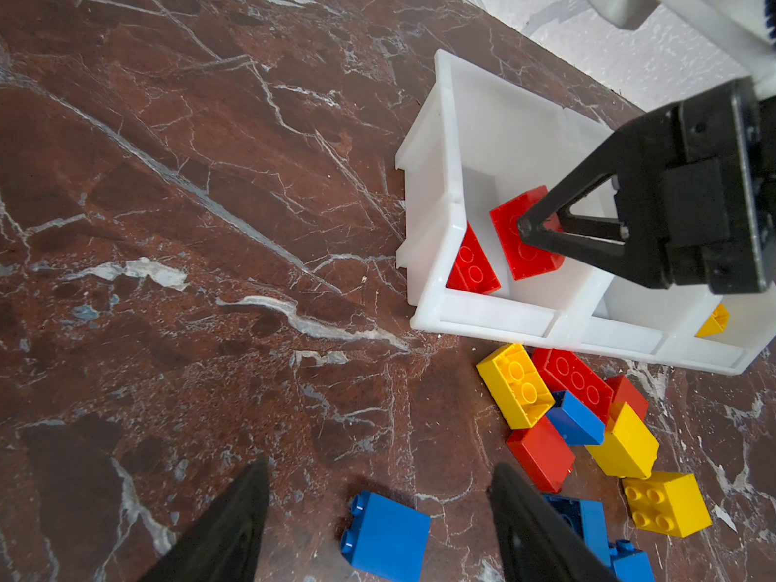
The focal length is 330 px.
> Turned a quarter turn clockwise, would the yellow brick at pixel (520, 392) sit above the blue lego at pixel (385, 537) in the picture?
no
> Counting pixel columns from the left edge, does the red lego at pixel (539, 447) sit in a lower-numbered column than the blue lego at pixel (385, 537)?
no
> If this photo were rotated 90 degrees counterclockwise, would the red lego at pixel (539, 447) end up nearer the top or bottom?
top
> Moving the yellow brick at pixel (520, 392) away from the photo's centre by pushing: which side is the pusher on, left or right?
left
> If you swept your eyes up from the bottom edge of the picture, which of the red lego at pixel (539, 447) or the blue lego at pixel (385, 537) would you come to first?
the blue lego
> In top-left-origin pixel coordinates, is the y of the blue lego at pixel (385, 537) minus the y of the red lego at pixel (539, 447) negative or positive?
positive
